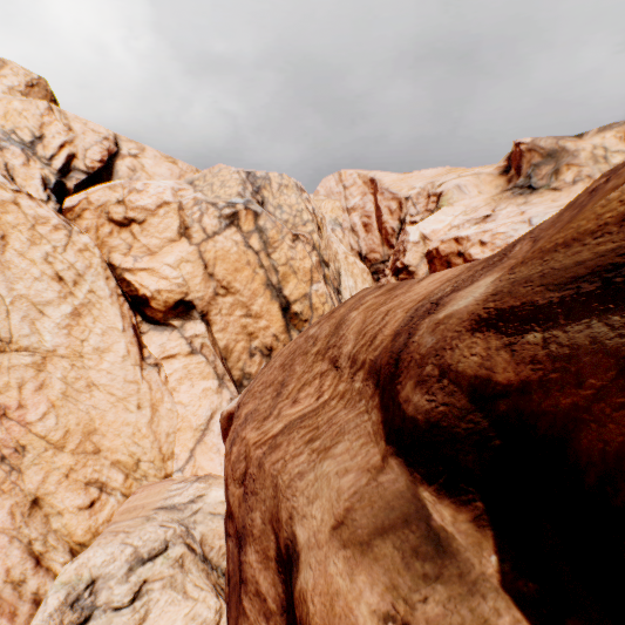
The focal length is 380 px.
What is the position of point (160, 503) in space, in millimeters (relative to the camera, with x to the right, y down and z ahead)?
(-6334, 7947, 15189)

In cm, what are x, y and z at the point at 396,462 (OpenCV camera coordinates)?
(83, 148, 361)

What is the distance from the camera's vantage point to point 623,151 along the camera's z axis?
30.1 metres

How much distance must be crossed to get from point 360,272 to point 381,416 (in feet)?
131

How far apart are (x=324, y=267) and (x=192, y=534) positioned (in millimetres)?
23881

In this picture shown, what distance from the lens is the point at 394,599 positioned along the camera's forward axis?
2.71 metres

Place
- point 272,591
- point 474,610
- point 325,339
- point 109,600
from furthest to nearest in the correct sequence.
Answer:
point 109,600 > point 325,339 > point 272,591 > point 474,610

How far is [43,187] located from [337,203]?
32664mm

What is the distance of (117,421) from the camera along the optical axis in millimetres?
18636

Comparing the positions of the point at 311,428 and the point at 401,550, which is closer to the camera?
the point at 401,550

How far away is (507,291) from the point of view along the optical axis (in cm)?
309

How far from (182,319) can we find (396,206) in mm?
27098

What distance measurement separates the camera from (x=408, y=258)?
107 ft

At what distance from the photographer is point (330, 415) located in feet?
16.2

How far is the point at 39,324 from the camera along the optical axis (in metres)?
18.2

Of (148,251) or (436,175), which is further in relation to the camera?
(436,175)

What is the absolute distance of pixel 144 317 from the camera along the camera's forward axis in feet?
82.0

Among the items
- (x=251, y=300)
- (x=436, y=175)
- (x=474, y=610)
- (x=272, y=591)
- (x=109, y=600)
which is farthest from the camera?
(x=436, y=175)

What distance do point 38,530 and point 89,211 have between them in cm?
1784

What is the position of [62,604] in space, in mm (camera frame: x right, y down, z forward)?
(-7690, 8990, 11098)

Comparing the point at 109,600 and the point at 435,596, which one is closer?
the point at 435,596

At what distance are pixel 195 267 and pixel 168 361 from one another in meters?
6.49

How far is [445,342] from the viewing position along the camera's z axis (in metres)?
3.36
